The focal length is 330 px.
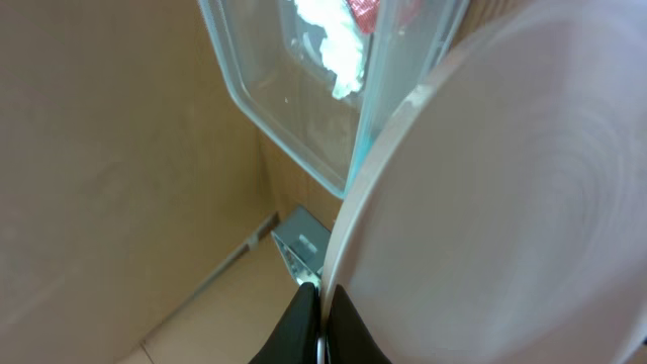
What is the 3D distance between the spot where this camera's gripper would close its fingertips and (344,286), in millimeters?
8

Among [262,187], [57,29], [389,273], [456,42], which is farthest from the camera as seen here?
[262,187]

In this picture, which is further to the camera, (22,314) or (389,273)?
(22,314)

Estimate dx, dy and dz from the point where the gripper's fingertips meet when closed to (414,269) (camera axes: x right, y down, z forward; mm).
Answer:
(31, -5, 14)

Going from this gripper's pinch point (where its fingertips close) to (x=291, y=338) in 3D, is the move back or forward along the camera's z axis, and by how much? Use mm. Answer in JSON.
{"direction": "back", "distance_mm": 32}

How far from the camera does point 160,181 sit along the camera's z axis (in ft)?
2.06

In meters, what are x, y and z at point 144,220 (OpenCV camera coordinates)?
(-0.360, 0.082, 0.665)

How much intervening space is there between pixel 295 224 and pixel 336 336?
0.78m

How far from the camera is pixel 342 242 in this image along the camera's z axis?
0.263 ft

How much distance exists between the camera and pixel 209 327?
1.10 metres

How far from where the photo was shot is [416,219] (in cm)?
10.1

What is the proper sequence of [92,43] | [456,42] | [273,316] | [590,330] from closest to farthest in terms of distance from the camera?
1. [590,330]
2. [456,42]
3. [92,43]
4. [273,316]

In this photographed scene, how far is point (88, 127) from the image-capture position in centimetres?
44.5

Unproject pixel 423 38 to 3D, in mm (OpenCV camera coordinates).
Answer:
(82, -113, 260)

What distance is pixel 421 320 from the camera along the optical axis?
12.0cm

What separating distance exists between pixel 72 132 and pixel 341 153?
0.37 metres

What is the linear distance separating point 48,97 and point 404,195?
1.515 ft

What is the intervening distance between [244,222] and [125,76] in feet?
2.19

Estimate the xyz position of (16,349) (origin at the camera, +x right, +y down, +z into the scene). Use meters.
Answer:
(-0.582, 0.323, 0.625)

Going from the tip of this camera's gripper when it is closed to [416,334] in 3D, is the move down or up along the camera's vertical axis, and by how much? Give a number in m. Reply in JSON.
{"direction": "down", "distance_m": 0.022}

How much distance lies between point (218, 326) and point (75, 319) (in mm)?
488

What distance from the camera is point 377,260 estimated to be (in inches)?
3.91

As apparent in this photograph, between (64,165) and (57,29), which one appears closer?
(57,29)

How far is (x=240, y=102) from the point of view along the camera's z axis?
365mm

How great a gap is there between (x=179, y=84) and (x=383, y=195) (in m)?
0.51

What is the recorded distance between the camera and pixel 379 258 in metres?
0.10

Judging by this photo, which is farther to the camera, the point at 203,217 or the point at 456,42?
the point at 203,217
